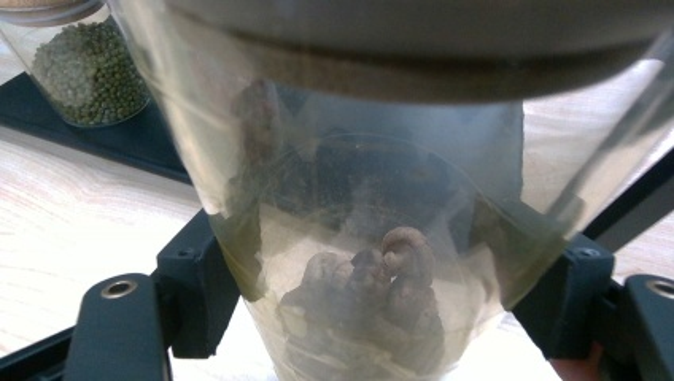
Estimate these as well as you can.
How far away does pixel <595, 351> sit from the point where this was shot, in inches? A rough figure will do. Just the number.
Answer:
3
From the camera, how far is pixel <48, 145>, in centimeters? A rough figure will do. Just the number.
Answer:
24
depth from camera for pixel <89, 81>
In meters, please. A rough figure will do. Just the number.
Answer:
0.22
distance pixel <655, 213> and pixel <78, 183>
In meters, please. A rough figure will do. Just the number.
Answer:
0.29
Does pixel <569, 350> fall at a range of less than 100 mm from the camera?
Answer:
yep
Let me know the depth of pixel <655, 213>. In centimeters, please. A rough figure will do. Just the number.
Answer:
11
